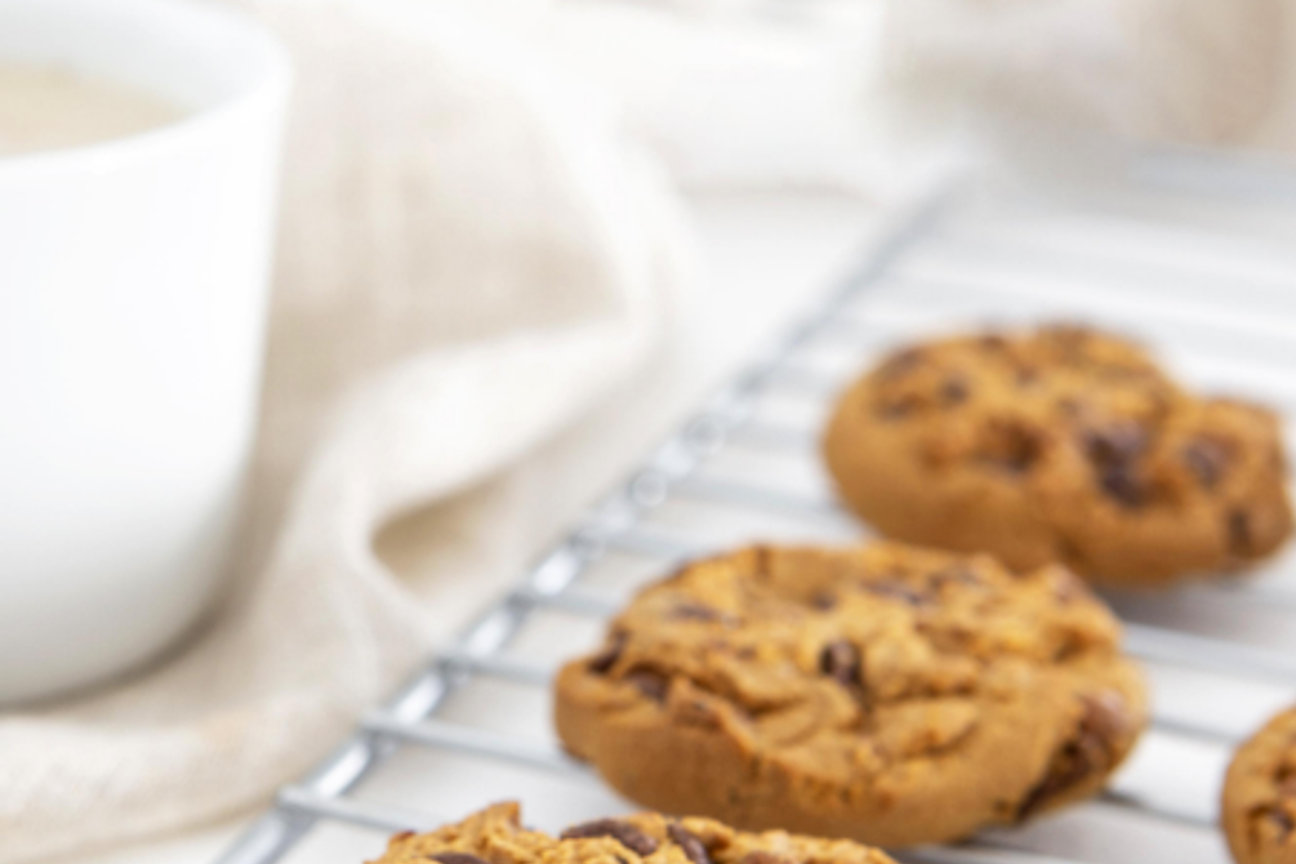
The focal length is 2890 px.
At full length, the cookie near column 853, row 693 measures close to 59 mm.
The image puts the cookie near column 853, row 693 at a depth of 295 mm.
